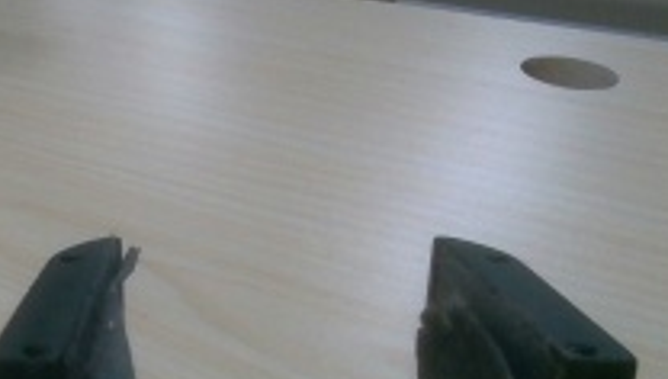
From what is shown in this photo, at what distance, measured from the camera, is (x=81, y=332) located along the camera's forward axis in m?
0.07

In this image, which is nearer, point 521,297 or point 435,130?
point 521,297

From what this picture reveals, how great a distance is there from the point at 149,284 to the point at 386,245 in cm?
8.4

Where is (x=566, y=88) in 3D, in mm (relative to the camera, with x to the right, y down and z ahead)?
(118, -51, 393)

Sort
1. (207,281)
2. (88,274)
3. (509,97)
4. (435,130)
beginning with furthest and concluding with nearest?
1. (509,97)
2. (435,130)
3. (207,281)
4. (88,274)

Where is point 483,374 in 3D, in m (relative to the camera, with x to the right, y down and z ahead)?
(0.018, 0.022, 0.087)

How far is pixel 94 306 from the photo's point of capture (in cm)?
7.9

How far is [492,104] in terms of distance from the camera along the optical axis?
36.7 centimetres

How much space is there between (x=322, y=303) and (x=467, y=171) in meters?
0.11

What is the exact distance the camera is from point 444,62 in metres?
0.42

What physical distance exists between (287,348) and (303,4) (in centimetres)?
34.4

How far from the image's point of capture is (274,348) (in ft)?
0.66

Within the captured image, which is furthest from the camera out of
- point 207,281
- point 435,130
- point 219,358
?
point 435,130

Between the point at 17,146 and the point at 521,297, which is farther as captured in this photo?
the point at 17,146

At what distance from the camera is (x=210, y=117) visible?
1.085ft

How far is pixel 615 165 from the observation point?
1.053 ft

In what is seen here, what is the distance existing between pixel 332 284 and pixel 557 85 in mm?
222

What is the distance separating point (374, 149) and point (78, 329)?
249 millimetres

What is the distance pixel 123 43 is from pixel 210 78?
7.5 cm

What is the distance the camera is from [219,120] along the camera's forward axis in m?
0.33

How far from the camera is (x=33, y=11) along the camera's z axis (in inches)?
17.93

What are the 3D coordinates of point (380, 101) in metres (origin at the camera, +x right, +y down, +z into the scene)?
(0.022, -0.043, 0.362)

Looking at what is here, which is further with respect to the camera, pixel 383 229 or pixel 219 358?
pixel 383 229
